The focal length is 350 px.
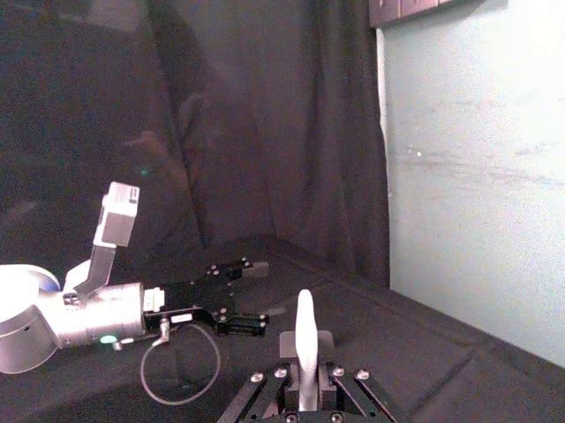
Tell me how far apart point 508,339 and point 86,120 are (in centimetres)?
99.8

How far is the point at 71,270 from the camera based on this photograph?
339 mm

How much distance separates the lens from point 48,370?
19.49 inches

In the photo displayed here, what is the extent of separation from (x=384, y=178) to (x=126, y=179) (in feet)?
2.003

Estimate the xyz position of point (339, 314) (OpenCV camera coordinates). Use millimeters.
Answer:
(89, 158, 536)

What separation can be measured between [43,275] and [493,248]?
790 mm

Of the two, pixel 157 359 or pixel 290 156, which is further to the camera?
pixel 290 156

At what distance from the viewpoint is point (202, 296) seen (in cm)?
39.3

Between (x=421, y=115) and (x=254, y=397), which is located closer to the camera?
(x=254, y=397)

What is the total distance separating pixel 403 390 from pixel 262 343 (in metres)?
0.195

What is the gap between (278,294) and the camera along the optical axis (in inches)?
24.19

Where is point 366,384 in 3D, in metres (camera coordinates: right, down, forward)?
(0.030, 0.062, 0.123)

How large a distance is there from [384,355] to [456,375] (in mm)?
84

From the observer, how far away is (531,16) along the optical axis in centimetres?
58.1

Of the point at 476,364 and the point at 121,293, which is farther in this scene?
the point at 476,364

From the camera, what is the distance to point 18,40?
0.607m

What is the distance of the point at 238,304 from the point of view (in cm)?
59.9

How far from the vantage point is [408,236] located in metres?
0.908

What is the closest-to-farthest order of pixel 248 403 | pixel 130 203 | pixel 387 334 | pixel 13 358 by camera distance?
pixel 248 403 → pixel 130 203 → pixel 13 358 → pixel 387 334

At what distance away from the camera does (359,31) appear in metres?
0.804

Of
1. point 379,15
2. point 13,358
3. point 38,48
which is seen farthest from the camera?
point 379,15

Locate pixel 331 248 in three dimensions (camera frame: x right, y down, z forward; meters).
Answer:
(0.137, 0.102, 0.963)

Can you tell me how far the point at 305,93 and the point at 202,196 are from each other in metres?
0.348
